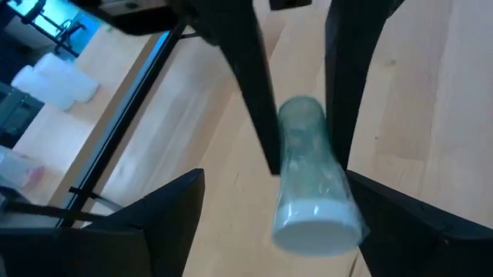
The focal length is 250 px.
the white cap at (317, 224) physical width:
0.026 meters
the white cap at (317, 224) depth (from camera):
0.071 meters
